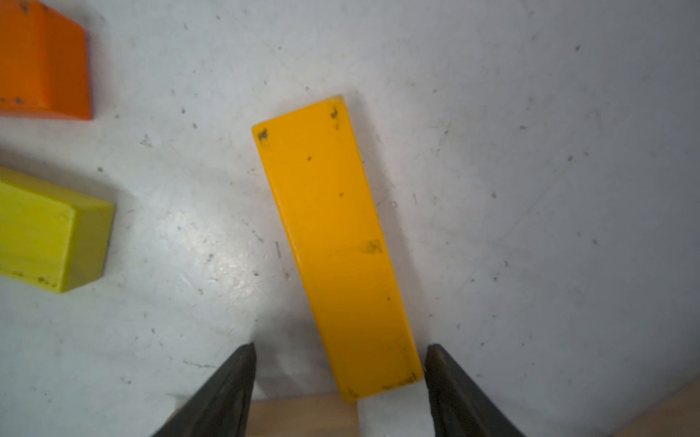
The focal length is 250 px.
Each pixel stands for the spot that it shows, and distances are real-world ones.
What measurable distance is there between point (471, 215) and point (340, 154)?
0.05m

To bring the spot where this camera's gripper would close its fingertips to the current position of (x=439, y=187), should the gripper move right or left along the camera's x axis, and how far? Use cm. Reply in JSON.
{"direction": "right", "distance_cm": 3.5}

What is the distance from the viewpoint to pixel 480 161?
0.286 feet

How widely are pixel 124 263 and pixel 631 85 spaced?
7.45 inches

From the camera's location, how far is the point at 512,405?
99mm

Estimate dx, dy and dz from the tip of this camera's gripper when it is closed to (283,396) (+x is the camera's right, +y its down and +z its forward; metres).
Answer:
(-0.023, 0.015, 0.001)

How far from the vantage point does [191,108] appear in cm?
8.3

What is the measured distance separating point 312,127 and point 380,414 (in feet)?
0.35

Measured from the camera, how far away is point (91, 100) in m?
0.08

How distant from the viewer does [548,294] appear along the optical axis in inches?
3.69

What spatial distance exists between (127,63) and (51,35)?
0.02 meters

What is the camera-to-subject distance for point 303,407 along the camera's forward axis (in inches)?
3.57

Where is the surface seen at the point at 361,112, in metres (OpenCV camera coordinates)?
(0.007, -0.034, 0.084)

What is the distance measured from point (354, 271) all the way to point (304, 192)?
0.093 feet

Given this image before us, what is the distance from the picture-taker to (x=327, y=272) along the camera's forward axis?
0.258 feet

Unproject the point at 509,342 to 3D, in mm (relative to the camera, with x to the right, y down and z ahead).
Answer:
(66, 45, 96)

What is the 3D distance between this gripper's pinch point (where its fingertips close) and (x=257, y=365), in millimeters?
33

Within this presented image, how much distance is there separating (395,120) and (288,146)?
0.126ft

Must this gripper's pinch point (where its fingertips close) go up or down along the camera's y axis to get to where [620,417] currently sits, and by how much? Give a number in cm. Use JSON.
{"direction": "down", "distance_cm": 2.5}

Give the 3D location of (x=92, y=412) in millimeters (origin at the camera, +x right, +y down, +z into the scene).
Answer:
(-98, 71, 96)

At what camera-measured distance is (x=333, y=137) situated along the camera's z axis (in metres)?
0.07

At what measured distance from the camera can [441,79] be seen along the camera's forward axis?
3.29 inches
